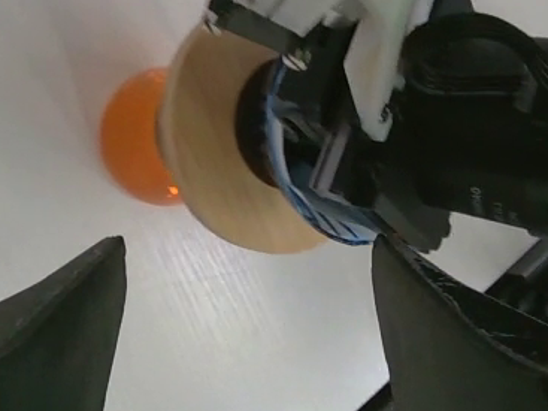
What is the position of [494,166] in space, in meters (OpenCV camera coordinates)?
(0.061, -0.011, 0.162)

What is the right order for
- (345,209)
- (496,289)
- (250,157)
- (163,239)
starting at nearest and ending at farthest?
(345,209) < (250,157) < (163,239) < (496,289)

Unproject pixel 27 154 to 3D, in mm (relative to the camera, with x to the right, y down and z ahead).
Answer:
(-143, -29, 331)

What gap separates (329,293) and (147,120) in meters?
0.203

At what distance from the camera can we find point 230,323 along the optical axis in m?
0.410

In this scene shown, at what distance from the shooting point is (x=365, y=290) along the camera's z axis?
0.476m

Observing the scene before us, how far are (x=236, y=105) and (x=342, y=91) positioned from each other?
10.1 cm

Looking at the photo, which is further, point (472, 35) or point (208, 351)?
point (208, 351)

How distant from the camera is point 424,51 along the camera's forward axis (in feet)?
0.499

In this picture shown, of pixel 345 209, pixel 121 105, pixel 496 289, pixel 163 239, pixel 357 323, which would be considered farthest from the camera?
pixel 496 289

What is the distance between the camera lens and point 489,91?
158mm

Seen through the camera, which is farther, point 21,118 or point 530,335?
point 21,118

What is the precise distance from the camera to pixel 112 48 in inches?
14.01

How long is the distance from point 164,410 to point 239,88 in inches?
9.19

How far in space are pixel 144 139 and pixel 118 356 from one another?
5.38 inches

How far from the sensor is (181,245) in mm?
387

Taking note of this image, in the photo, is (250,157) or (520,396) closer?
(520,396)

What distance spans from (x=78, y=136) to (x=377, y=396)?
1.044 feet

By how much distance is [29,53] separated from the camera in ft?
1.079

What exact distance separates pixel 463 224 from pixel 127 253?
32.0 cm

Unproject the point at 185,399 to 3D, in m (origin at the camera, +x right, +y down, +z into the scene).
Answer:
(-0.059, 0.129, 0.393)

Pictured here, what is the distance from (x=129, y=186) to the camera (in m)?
0.360

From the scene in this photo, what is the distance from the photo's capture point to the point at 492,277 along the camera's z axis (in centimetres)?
56.9
